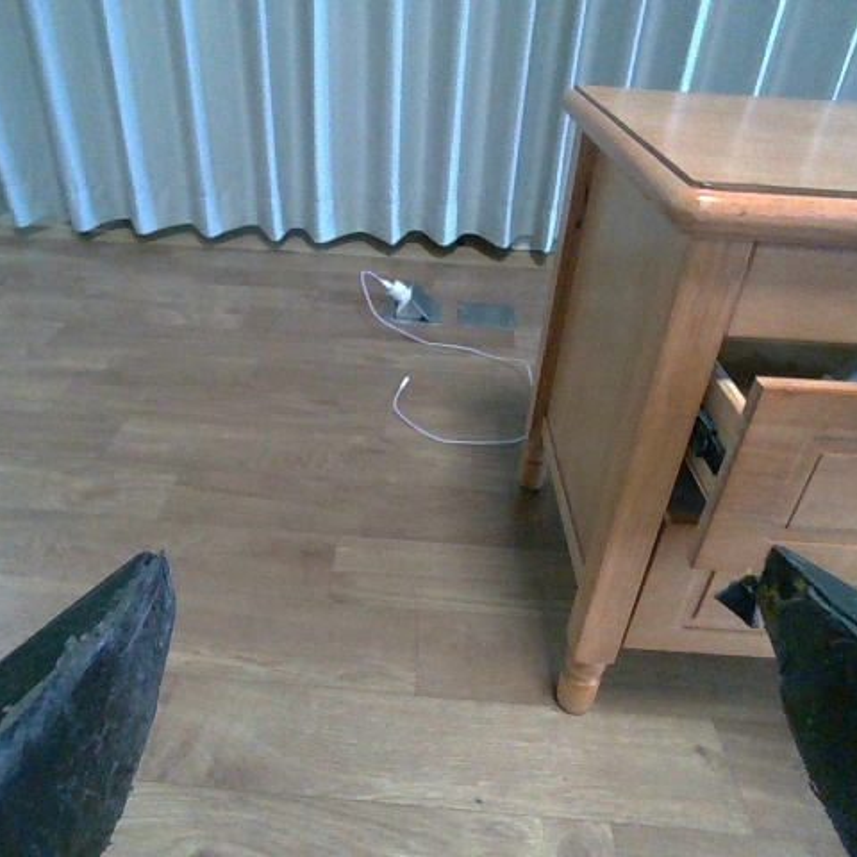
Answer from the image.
Input: Which direction and how far sideways to align the fingertips with the nightstand at x=656, y=338 (cm)? Reply in plain English.
Output: The horizontal offset in the image from the tool tip to the nightstand at x=656, y=338 is 16.8 centimeters to the right.
Input: Along the approach vector, what's the offset from the TCP to the nightstand at x=656, y=338 (cm)? Reply in plain English.
Output: The axial distance from the jaws to the nightstand at x=656, y=338 is 35.6 centimeters.
